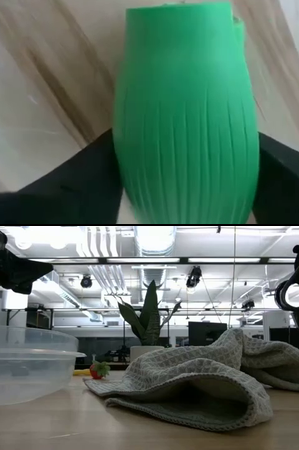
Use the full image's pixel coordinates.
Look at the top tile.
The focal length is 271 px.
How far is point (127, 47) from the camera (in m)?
0.079
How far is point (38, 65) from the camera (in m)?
0.094
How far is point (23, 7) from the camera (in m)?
0.089
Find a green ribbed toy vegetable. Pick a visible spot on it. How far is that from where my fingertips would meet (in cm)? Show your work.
Where the fingertips would meet: pixel (188, 136), depth ≈ 10.9 cm
Green ribbed toy vegetable: pixel (186, 115), depth ≈ 7.0 cm
Ahead = object depth − fingertip depth = 7.0 − 10.9 = -3.9 cm
Right of the fingertips ≈ -0.4 cm
Down from the fingertips ≈ -1.2 cm
Total distance = √(ahead² + right² + down²) = √((-3.9)² + (-0.4)² + (-1.2)²) = 4.1 cm
